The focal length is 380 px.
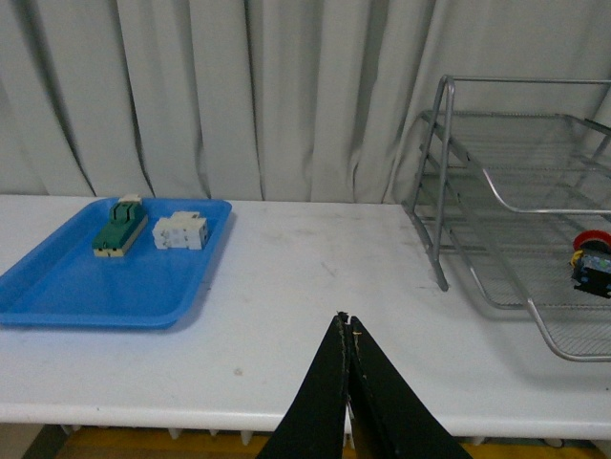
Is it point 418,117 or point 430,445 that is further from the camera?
point 418,117

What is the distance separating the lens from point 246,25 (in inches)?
22.78

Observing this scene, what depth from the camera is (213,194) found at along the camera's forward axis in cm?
74.4

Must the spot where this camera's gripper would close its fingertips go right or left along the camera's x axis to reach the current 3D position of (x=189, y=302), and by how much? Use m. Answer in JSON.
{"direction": "left", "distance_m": 0.146}

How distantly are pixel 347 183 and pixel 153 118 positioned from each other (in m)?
0.37

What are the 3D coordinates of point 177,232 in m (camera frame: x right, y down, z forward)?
(-0.197, -0.004, 0.586)

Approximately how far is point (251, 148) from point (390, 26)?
11.77 inches

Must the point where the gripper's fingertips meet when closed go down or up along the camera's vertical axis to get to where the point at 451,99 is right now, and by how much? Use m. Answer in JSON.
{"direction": "up", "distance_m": 0.198}

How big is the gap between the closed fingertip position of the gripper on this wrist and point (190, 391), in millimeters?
337

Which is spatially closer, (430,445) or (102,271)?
(430,445)

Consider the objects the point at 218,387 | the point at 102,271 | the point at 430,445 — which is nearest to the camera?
the point at 430,445

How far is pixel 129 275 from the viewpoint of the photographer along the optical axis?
546 mm

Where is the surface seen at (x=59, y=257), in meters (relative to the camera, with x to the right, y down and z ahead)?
(-0.373, 0.034, 0.574)

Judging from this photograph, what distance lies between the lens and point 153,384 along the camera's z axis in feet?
1.28

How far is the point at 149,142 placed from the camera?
0.68m

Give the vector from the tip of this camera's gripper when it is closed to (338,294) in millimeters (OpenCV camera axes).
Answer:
(37, 59, 419)

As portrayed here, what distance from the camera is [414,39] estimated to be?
0.58m

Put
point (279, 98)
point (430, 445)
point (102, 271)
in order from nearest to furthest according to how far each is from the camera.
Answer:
point (430, 445) → point (102, 271) → point (279, 98)

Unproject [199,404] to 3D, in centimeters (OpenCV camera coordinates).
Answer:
(-10.4, 16.6, 37.1)

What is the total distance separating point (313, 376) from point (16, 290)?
0.57 metres

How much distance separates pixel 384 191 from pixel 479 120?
0.20m

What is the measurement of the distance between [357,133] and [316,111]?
0.09m

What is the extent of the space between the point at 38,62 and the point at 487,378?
2.572 ft

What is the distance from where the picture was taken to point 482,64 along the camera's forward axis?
599 millimetres

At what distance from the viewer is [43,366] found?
1.337ft

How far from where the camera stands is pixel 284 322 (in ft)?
1.54
